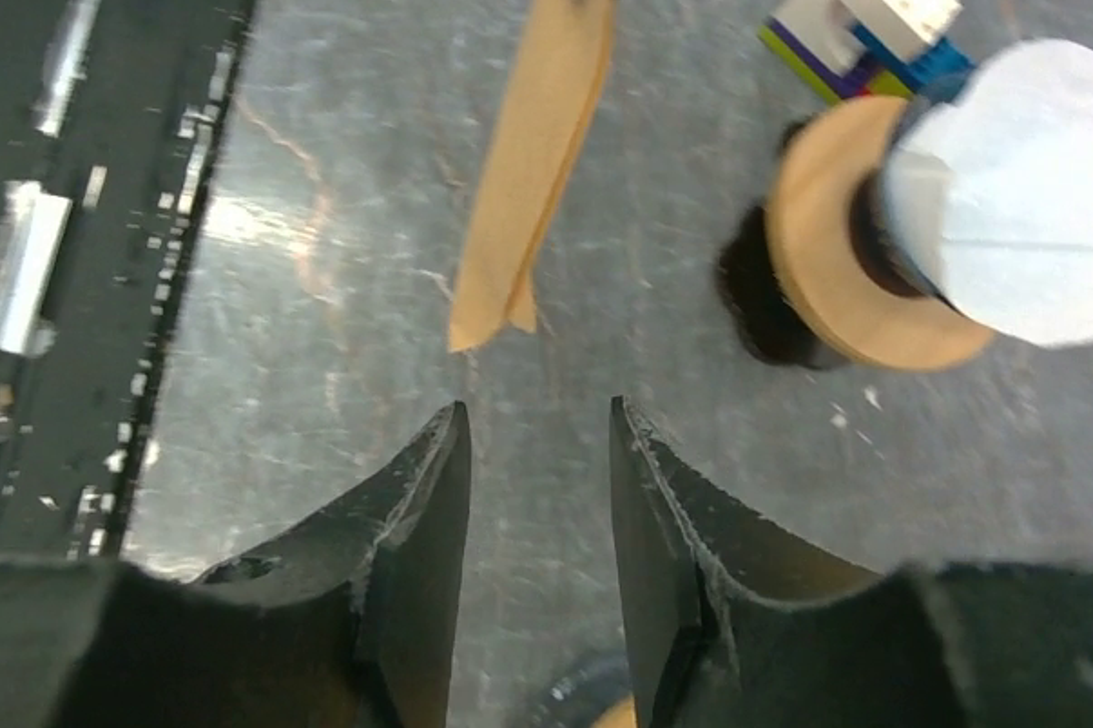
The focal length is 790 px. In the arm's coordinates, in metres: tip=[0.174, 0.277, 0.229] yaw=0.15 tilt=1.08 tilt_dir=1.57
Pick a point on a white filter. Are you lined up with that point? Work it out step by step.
White filter: pixel (1044, 201)
Spot straight below the gripper: (413, 449)
Error right in the image ≈ 0.176 m
Error up in the image ≈ 0.074 m
Image right, in the arm's axes = (cos(yaw), sin(yaw)) = (cos(0.15), sin(0.15)) = (0.989, 0.149)
Image up, in the arm's axes = (-sin(yaw), cos(yaw)) = (-0.149, 0.989)
Move = error right * image right + error up * image up = 0.176 * (0.989, 0.149) + 0.074 * (-0.149, 0.989) = (0.163, 0.099) m
New position = tip + move = (0.174, 0.277) + (0.163, 0.099) = (0.337, 0.376) m
Length of the move = sqrt(0.163^2 + 0.099^2) = 0.191 m
Lined up (within 0.02 m)? 0.191 >= 0.02, so no
